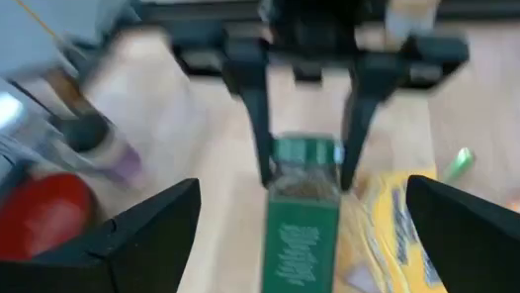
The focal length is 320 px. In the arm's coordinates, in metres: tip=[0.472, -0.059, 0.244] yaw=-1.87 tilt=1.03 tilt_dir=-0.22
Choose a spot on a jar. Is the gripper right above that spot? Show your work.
Jar: pixel (298, 237)
Spot straight below the gripper: (308, 262)
Error right in the picture ≈ -0.005 m
Error up in the picture ≈ 0.012 m
Picture right, in the arm's axes = (cos(yaw), sin(yaw)) = (cos(-1.87), sin(-1.87)) = (-0.295, -0.956)
Picture up, in the arm's axes = (-sin(yaw), cos(yaw)) = (0.956, -0.295)
Move = error right * picture right + error up * picture up = -0.005 * (-0.295, -0.956) + 0.012 * (0.956, -0.295) = (0.013, 0.001) m
Goal = tip + move = (0.472, -0.059) + (0.013, 0.001) = (0.485, -0.058) m
Distance to move = sqrt(0.013^2 + 0.001^2) = 0.013 m
Lined up (within 0.02 m)? 0.013 < 0.02, so yes
